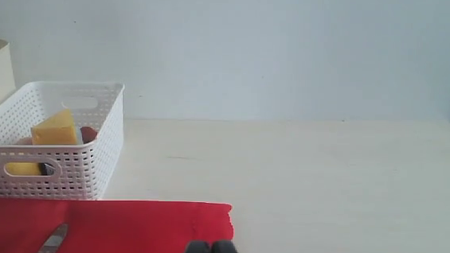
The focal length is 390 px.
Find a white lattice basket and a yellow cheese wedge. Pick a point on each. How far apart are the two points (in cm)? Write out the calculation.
White lattice basket: pixel (83, 167), depth ≈ 43.5 cm
Yellow cheese wedge: pixel (56, 131), depth ≈ 46.3 cm
Gap across the image ≈ 5.8 cm
Depth gap = 46.3 - 43.5 = 2.8 cm
Straight-line distance = √(gap across the image² + depth gap²) = √(5.8² + 2.8²) = 6.4 cm
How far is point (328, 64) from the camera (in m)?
0.647
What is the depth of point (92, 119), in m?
0.623
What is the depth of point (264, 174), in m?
0.547
